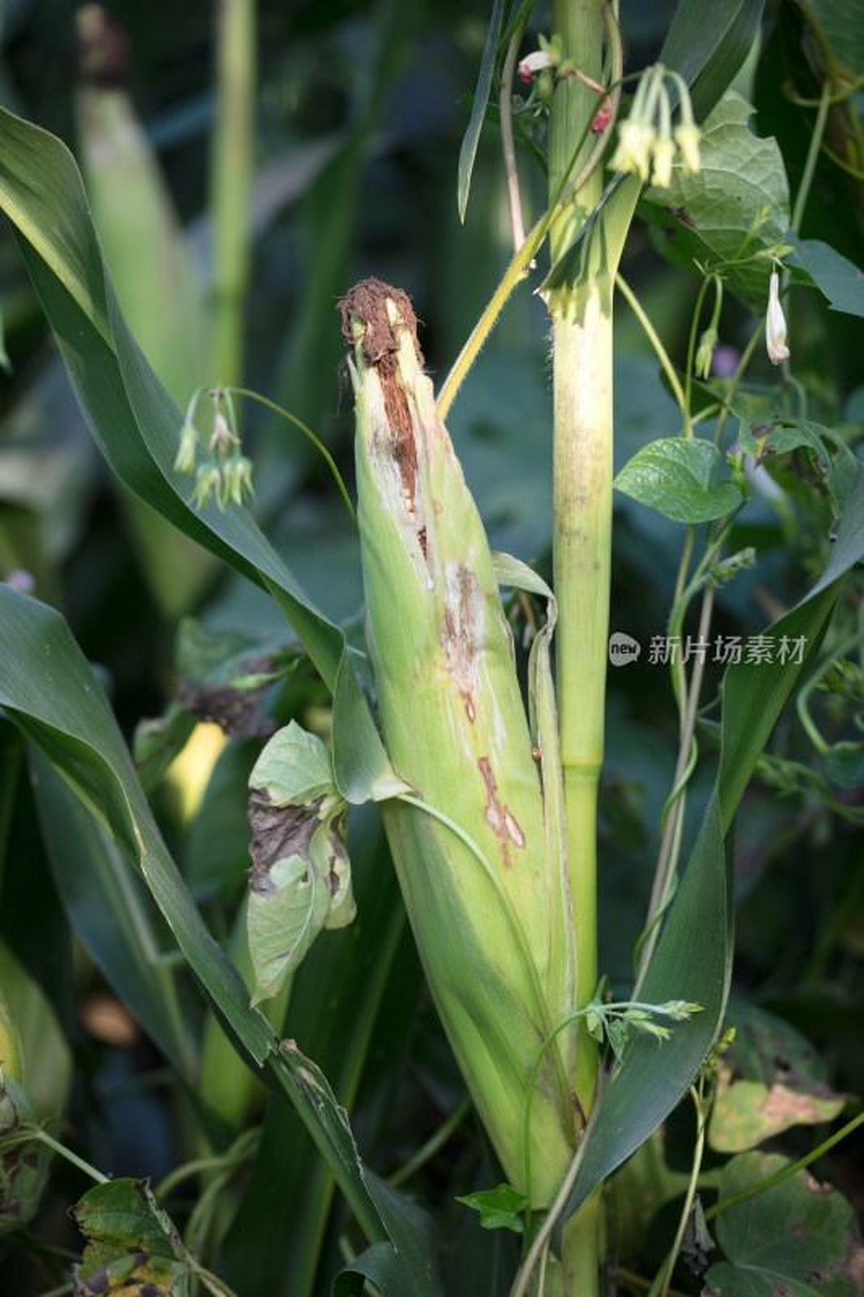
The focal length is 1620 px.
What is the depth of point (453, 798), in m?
0.420
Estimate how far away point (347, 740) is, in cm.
41.7
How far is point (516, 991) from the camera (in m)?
0.421
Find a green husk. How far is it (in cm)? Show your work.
Pixel: (459, 761)
Edges: (375, 281), (543, 1202)
Size in pixels = √((543 - 375)² + (1202 - 281)²) = 936 px
Real size ≈ 24.5 cm
Distance from the camera = focal length · real size / size in pixels = 1620 · 24.5 / 936 = 42.4 cm
